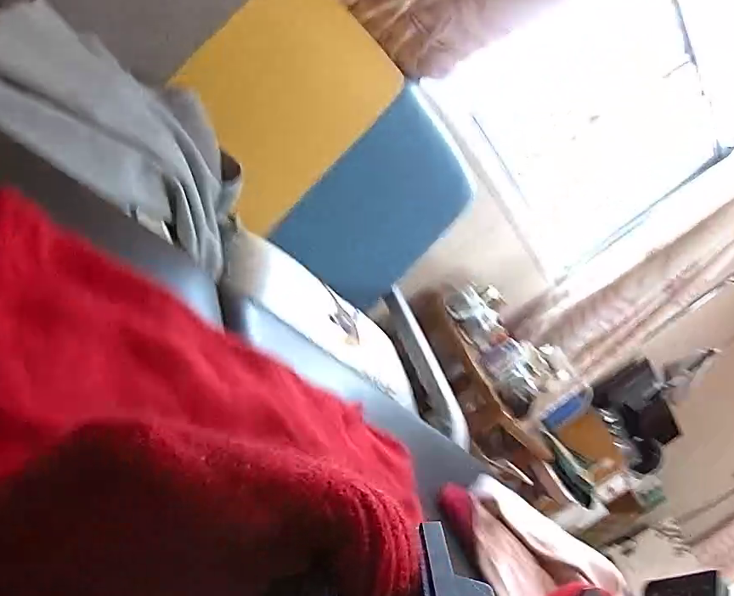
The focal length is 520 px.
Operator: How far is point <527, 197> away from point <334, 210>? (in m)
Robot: 0.86
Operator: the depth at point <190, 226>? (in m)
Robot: 0.77
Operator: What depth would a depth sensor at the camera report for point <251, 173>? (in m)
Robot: 1.01
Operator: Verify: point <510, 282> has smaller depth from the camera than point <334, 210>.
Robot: no
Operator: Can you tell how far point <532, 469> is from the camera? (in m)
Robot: 1.89
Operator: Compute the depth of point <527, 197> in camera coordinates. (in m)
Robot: 1.73
